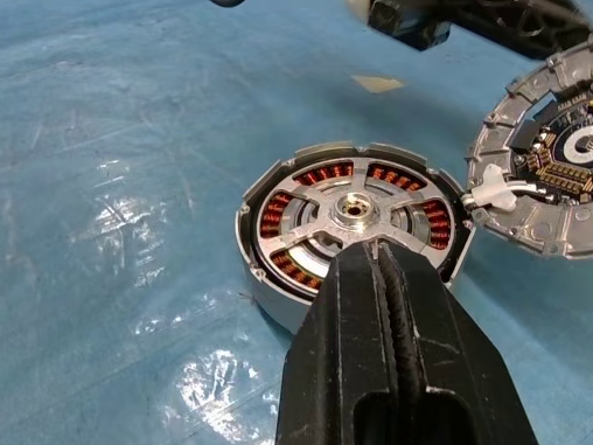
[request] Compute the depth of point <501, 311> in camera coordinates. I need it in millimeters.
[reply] About 192 mm
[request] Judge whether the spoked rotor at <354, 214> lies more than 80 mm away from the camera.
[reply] Yes
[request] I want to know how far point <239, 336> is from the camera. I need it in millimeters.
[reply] About 191 mm
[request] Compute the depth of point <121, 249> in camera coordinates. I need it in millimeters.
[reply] About 226 mm
